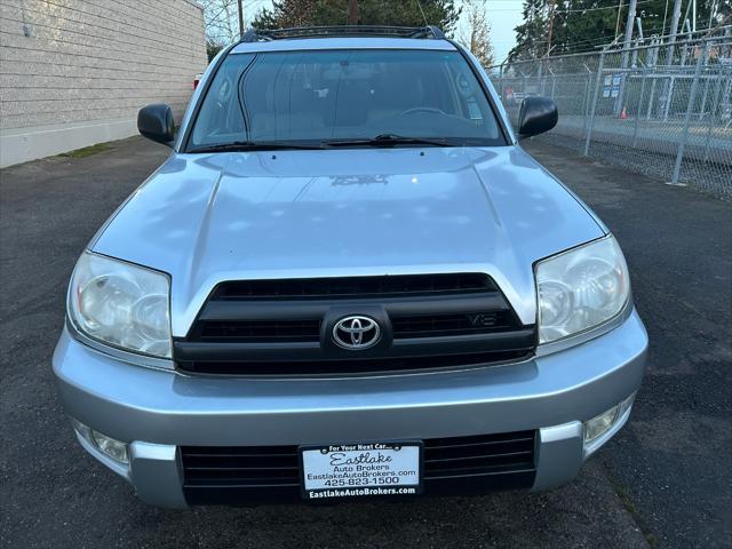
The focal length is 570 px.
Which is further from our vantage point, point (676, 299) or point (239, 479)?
point (676, 299)

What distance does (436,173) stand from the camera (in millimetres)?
2225

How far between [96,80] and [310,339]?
43.4 feet

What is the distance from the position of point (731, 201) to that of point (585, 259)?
6522 millimetres

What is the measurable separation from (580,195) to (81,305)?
6.99 metres

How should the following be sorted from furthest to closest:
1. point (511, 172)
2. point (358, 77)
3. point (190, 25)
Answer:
point (190, 25) → point (358, 77) → point (511, 172)

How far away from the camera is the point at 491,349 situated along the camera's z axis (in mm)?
1637

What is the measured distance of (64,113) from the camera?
11211 mm

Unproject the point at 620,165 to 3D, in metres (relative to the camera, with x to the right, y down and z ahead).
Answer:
(4.48, -1.92, 9.99)

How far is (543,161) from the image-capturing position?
10.6m

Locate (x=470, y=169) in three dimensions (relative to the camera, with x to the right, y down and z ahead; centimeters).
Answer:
(42, -42, 227)

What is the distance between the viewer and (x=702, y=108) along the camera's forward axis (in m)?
8.21

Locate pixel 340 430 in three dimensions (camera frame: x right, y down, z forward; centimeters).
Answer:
(-7, 42, 154)

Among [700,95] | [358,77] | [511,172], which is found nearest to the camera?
[511,172]

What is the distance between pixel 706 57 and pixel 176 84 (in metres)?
15.5

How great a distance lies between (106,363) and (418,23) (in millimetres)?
28061

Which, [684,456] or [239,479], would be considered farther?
[684,456]

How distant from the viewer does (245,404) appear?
153 cm

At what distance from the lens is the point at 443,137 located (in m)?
2.72

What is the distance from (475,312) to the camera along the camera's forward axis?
1.63 meters

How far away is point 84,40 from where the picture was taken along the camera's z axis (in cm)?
1205

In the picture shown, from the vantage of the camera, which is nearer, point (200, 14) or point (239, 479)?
point (239, 479)

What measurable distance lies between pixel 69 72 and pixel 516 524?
40.6 ft
